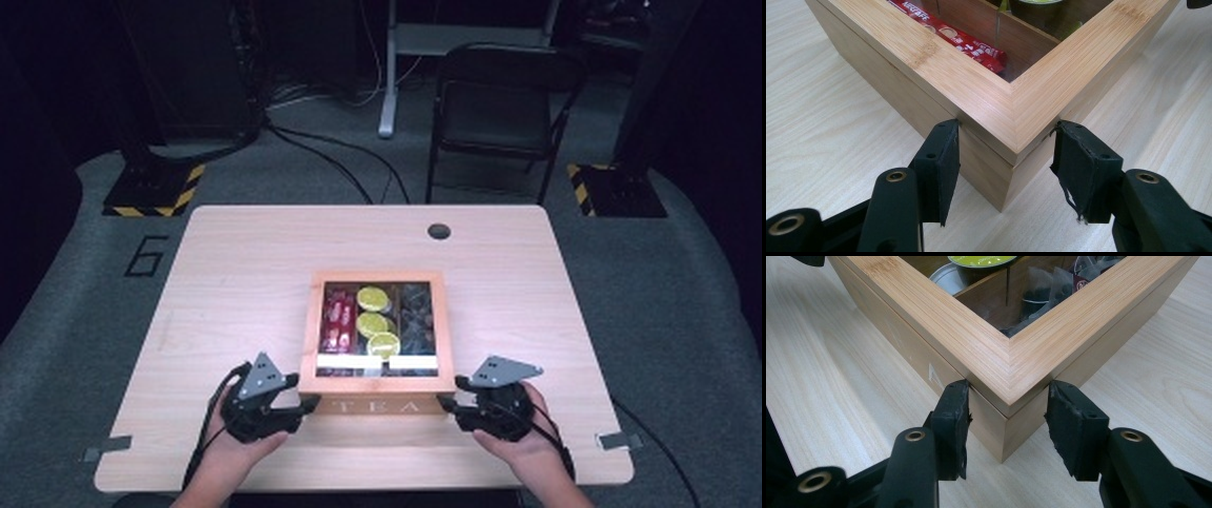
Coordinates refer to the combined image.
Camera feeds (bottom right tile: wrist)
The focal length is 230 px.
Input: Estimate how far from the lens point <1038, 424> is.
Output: 0.158 meters, roughly.
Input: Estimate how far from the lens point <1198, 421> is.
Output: 0.171 meters, roughly.
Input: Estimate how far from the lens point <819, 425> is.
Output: 0.174 meters, roughly.
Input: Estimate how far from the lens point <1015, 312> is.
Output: 0.195 meters, roughly.
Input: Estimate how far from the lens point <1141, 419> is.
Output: 0.173 meters, roughly.
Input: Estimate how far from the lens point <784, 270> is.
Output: 0.294 meters, roughly.
